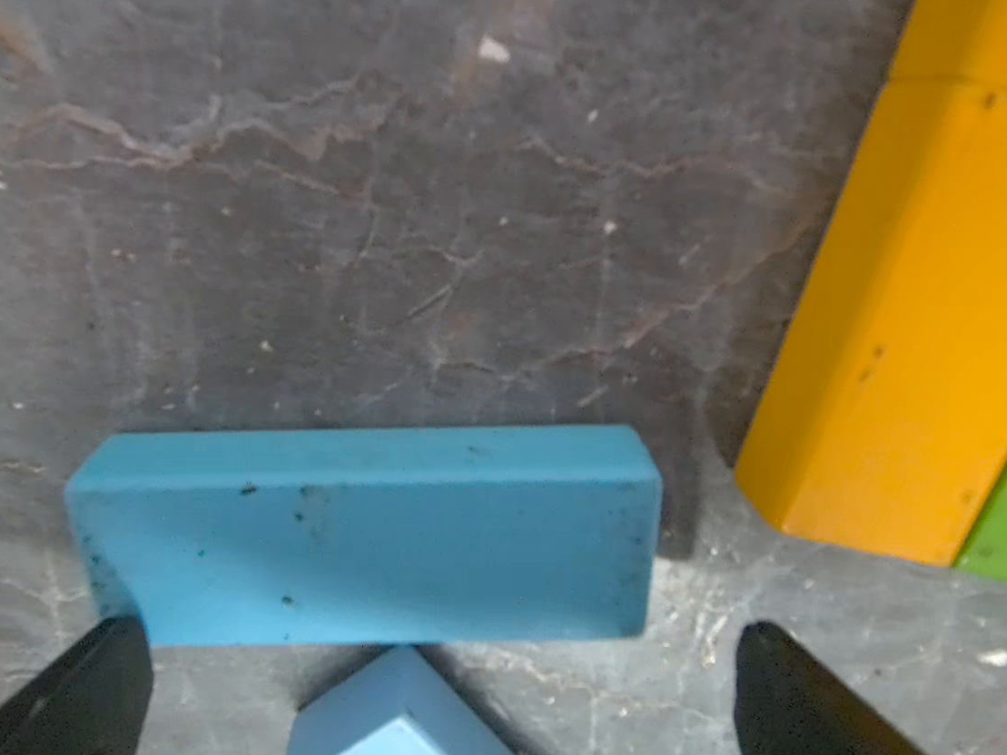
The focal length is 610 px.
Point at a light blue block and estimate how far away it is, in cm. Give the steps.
Location: (308, 534)
Endpoints: (80, 542), (656, 531)
Apparent span = sqrt((656 - 80)^2 + (542 - 531)^2) = 576 px
True span: about 8.5 cm
Depth = focal length * true span / apparent span = 610 * 8.5 / 576 = 9.0 cm
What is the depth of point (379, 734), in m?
0.101
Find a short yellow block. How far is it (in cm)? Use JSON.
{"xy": [998, 185], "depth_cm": 7.5}
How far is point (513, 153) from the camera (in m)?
0.088
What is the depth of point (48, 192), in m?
0.089
